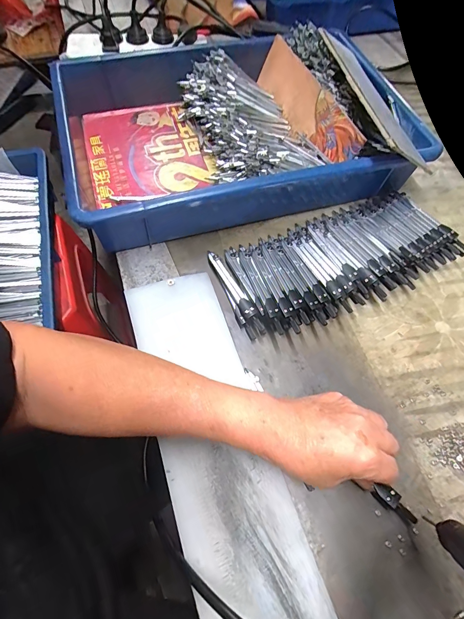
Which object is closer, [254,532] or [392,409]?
[254,532]

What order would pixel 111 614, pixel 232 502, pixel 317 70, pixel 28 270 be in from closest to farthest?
pixel 232 502
pixel 111 614
pixel 317 70
pixel 28 270

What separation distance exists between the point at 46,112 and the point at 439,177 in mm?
1473

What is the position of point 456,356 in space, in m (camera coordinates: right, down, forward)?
(0.237, 0.050, 0.343)

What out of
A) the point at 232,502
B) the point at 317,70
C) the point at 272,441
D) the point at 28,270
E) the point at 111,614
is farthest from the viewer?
the point at 28,270

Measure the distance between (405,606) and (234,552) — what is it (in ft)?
0.440

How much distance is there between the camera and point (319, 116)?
405 millimetres

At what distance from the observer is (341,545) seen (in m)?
0.265

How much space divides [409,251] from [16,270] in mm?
554

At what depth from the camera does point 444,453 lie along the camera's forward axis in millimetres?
298

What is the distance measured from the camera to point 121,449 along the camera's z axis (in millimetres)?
363

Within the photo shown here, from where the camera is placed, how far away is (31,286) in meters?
0.508

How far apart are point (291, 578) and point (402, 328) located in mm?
256

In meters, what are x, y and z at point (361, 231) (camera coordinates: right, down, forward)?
(0.156, -0.093, 0.389)

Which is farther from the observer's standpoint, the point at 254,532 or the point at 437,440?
the point at 437,440

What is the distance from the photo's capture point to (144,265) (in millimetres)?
374

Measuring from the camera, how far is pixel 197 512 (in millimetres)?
261

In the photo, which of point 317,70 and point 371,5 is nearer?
point 317,70

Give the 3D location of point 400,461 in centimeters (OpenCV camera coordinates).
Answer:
(15.3, 13.8, 29.4)

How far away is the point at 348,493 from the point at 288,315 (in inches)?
6.48

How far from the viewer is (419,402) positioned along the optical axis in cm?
32.0

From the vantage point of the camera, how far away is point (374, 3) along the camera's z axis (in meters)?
0.549

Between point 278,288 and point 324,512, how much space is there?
0.678 feet
